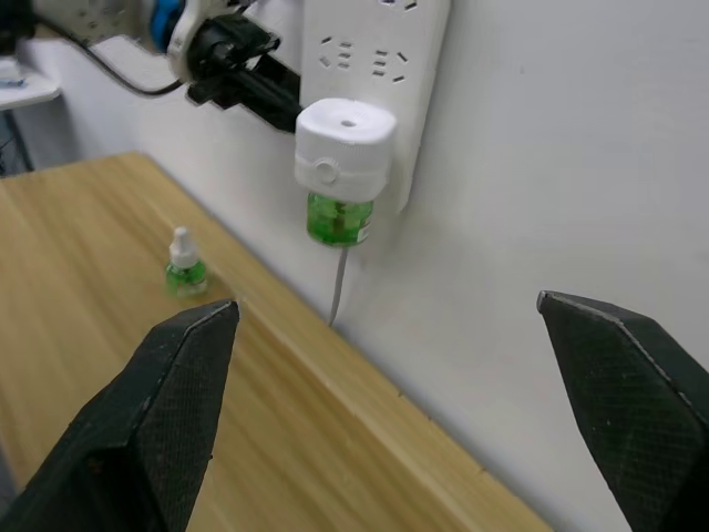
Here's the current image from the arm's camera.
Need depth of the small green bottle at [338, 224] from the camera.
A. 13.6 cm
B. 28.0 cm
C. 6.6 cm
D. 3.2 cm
B. 28.0 cm
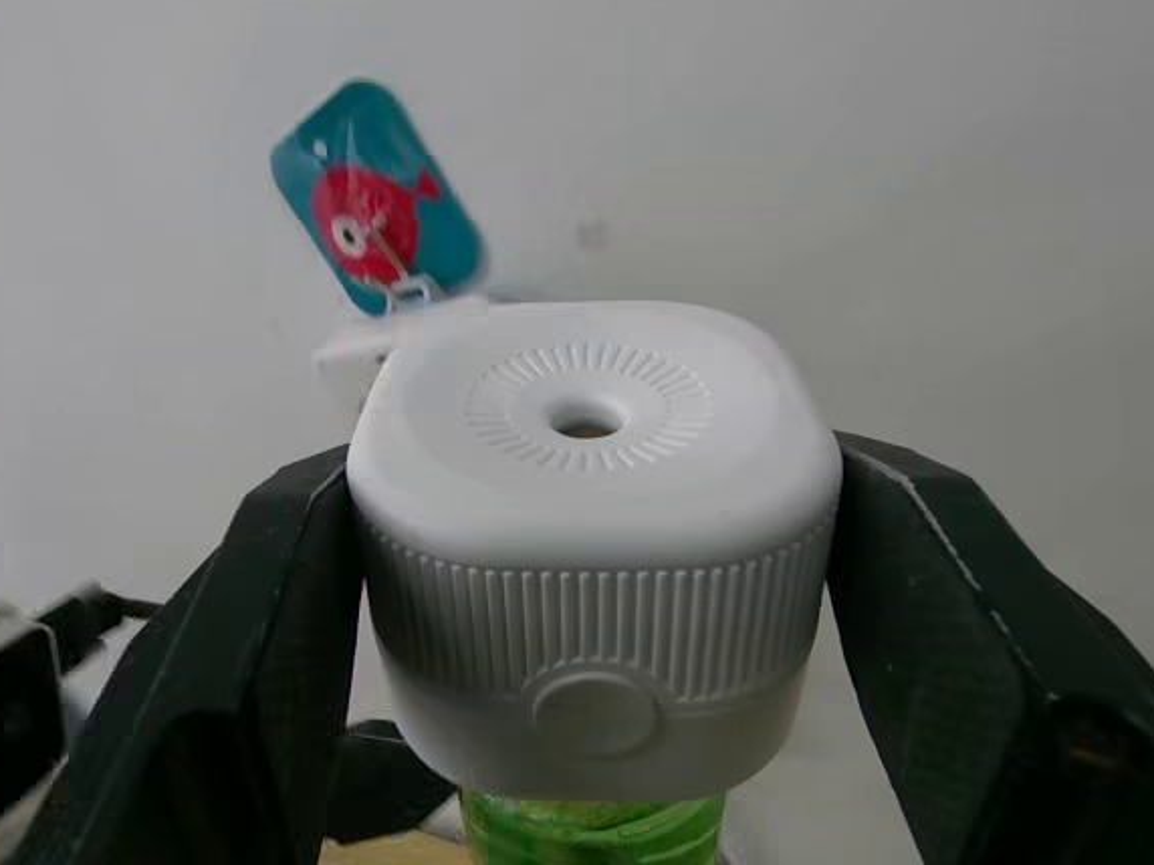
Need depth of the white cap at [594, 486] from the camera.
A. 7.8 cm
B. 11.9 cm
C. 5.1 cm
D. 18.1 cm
A. 7.8 cm
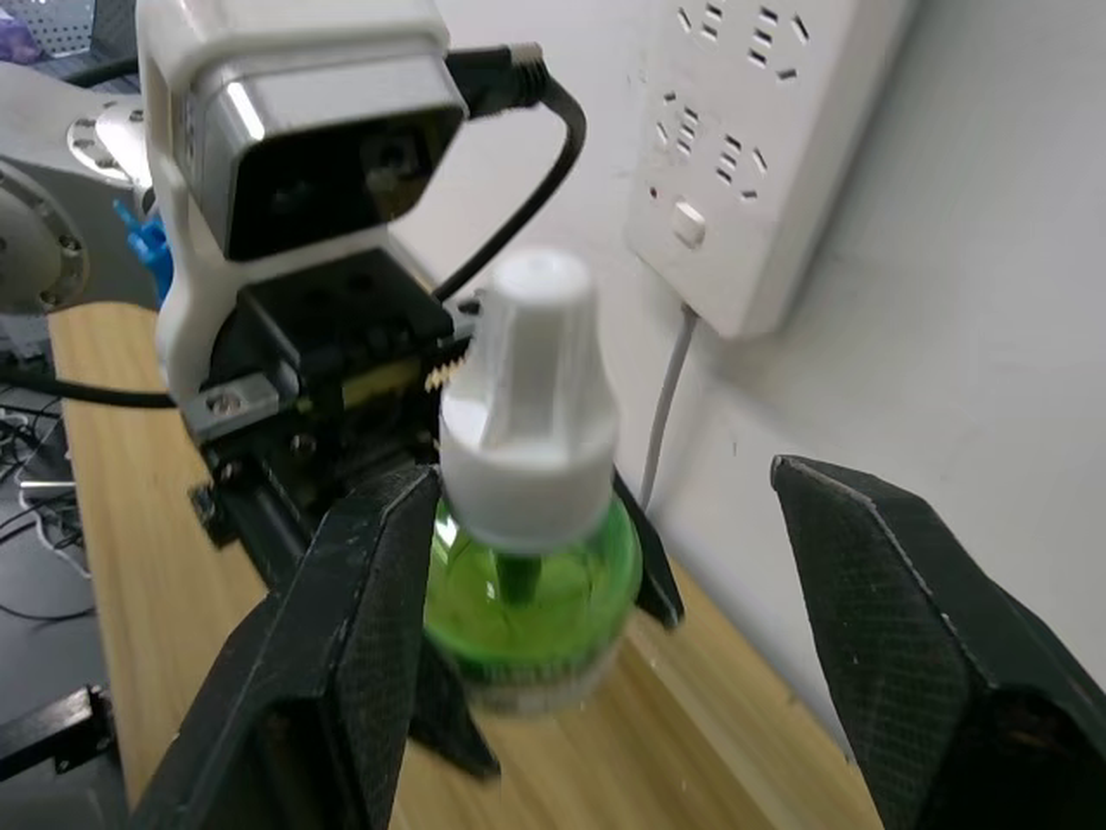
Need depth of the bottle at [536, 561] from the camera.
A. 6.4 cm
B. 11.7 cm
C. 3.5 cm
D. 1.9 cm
B. 11.7 cm
